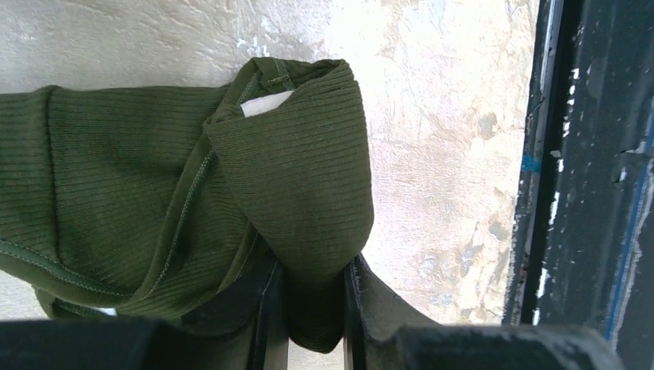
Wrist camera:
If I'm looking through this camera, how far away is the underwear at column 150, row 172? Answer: about 0.127 metres
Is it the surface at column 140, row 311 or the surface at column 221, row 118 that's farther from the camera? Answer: the surface at column 140, row 311
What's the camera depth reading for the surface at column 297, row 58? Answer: about 0.138 metres
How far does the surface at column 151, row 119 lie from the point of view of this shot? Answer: about 0.123 metres
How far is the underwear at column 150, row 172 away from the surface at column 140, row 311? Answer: about 0.054 metres
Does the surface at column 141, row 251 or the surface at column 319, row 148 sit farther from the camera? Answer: the surface at column 141, row 251
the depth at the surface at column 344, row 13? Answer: about 0.139 metres
